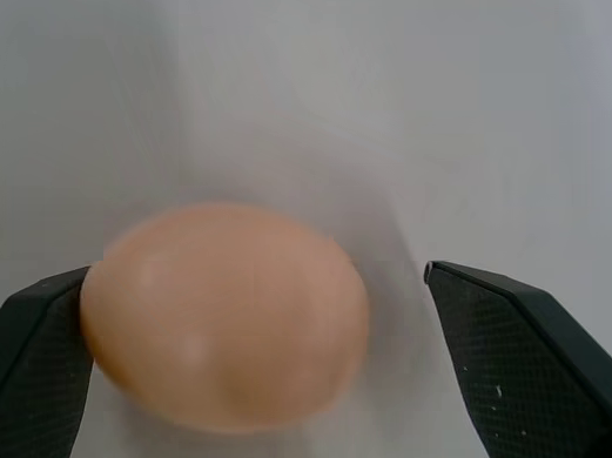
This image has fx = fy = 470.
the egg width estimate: 5.1 cm.
